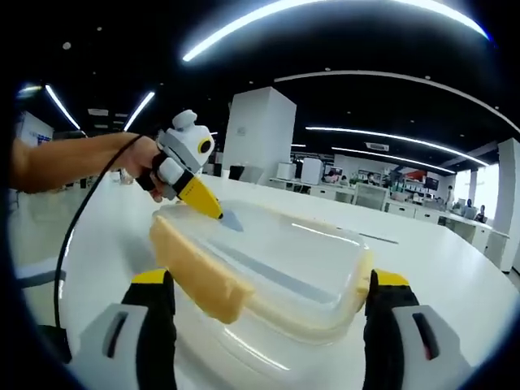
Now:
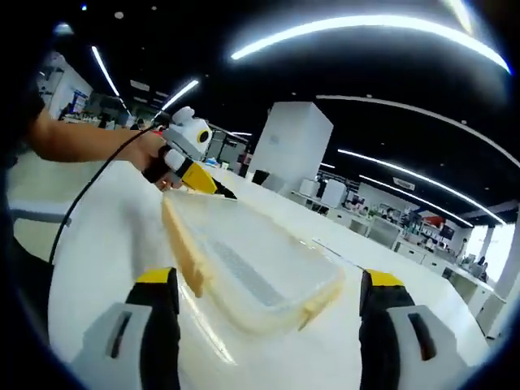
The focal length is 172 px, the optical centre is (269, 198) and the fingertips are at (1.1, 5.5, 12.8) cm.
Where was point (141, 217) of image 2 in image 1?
[134, 241]
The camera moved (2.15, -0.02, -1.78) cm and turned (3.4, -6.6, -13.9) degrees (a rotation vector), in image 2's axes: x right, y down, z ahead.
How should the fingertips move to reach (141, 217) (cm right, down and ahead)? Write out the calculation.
In image 1: (134, 241)
Lens distortion: too large to triangulate
Depth ≈ 24.1 cm
Right of the camera ≈ -22.6 cm
Down from the camera ≈ 3.4 cm
Offset = (right, down, depth) - fingertips = (-22.6, 3.4, 24.1) - (1.1, 5.5, 12.8) = (-23.7, -2.1, 11.3) cm
Would the fingertips close on that exact spot? no
